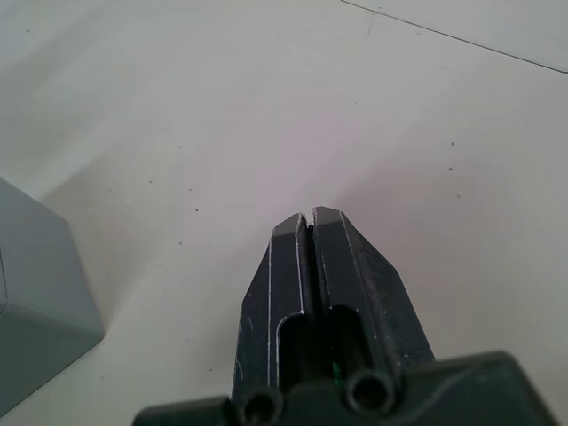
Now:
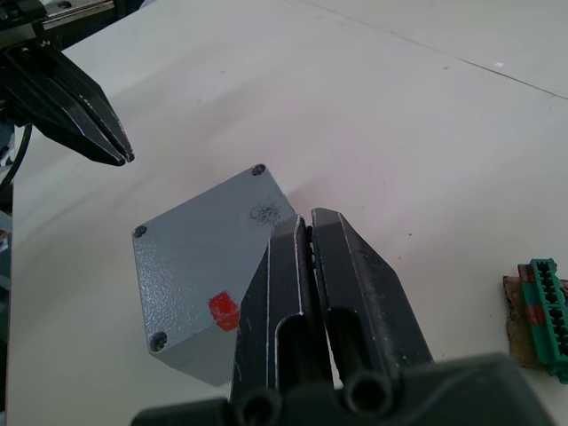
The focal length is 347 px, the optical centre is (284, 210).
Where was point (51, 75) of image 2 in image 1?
out of view
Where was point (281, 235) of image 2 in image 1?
on the gripper
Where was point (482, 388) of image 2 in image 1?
on the gripper
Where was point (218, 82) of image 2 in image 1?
out of view
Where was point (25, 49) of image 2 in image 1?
out of view
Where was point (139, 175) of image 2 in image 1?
out of view
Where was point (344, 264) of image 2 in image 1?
on the gripper
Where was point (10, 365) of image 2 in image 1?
out of view
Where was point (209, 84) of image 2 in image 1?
out of view
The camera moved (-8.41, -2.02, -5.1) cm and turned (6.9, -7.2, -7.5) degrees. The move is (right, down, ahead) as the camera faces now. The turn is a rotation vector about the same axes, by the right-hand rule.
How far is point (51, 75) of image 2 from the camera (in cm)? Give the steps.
In image 1: out of view, so can't triangulate
Estimated depth ~ 16.7 cm
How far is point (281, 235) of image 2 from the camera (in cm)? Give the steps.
In image 1: it moves with the camera, so can't triangulate
Estimated depth ~ 9.4 cm
